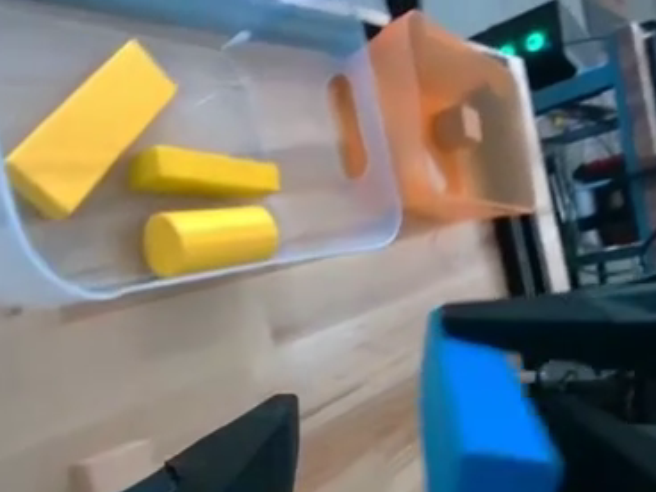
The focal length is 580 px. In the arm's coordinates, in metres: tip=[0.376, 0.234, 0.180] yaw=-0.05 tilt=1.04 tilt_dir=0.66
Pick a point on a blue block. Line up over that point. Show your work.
Blue block: pixel (485, 469)
Where the gripper would land: (18, 449)
Error right in the image ≈ -0.024 m (measured in the arm's xy plane; from this camera angle, the point appears right of the landing spot)
Error up in the image ≈ -0.009 m
Image right, in the arm's axes = (cos(yaw), sin(yaw)) = (cos(-0.05), sin(-0.05)) = (0.999, -0.050)
Image up, in the arm's axes = (-sin(yaw), cos(yaw)) = (0.050, 0.999)
Move = error right × image right + error up × image up = -0.024 × (0.999, -0.050) + (-0.009) × (0.050, 0.999) = (-0.024, -0.008) m
New position = tip + move = (0.376, 0.234) + (-0.024, -0.008) = (0.352, 0.226) m
Length of the move = √((-0.024)² + (-0.008)²) = 0.025 m
Lined up before moving (within 0.02 m)? 0.025 ≥ 0.02, so no
